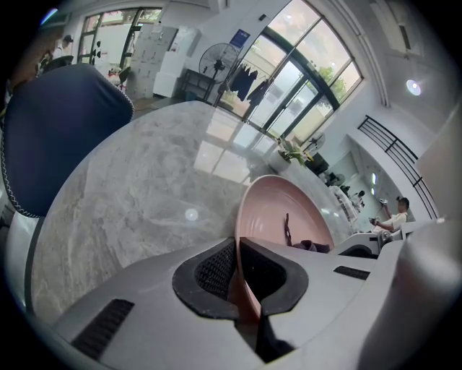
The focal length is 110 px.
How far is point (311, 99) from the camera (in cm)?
255.6
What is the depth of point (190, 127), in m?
0.202
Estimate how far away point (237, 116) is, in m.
3.137
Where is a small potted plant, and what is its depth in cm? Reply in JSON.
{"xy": [279, 158], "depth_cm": 26.3}
